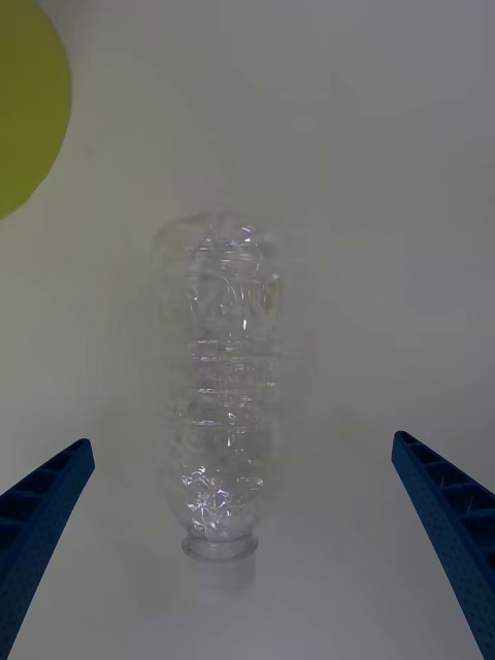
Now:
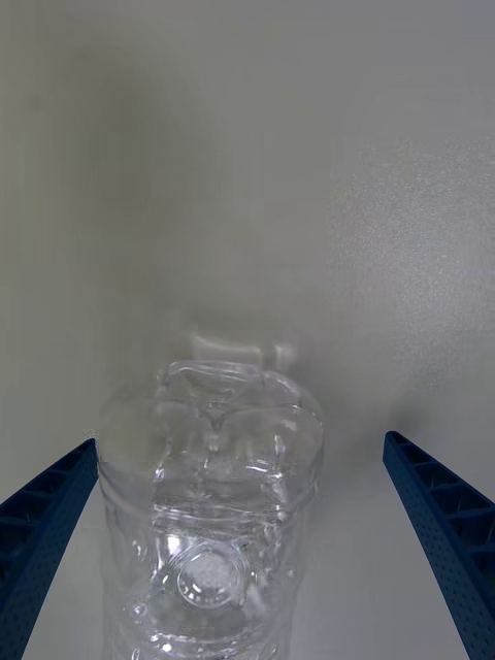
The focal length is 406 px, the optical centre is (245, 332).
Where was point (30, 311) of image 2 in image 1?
[110, 237]
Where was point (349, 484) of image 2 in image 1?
[325, 320]
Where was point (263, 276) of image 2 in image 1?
[252, 191]
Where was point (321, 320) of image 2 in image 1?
[290, 209]
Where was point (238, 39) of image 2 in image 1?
[229, 72]
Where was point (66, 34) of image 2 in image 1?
[141, 86]
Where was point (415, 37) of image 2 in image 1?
[319, 54]
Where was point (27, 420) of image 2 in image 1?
[102, 313]
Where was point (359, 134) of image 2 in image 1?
[297, 103]
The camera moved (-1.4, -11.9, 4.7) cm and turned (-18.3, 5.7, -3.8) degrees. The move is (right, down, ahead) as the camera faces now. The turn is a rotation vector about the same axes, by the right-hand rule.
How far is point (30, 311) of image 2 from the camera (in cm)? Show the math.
Match in image 1: (110, 237)
Lens distortion: small
Without the rotation = (110, 237) rotated by (18.3, -5.7, 3.8) degrees = (52, 63)
Shift in y = 63 − 311 = -248 px
Pixels from centre = 63 − 332 = -269 px
Depth = (focal length × move down − pixels from centre × move ahead) ÷ shift = (406 × (-11.9) − (-269) × 4.7) ÷ (-248) = (-4831.4 − (-1264.3)) ÷ (-248) = -3567.1 ÷ (-248) = 14.4 cm
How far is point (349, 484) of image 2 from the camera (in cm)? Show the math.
Match in image 1: (325, 320)
Lens distortion: small
Without the rotation = (325, 320) rotated by (18.3, -5.7, 3.8) degrees = (292, 190)
Shift in y = 190 − 484 = -294 px
Pixels from centre = 190 − 332 = -142 px
Depth = (focal length × move down − pixels from centre × move ahead) ÷ shift = (406 × (-11.9) − (-142) × 4.7) ÷ (-294) = (-4831.4 − (-667.4)) ÷ (-294) = -4164 ÷ (-294) = 14.2 cm
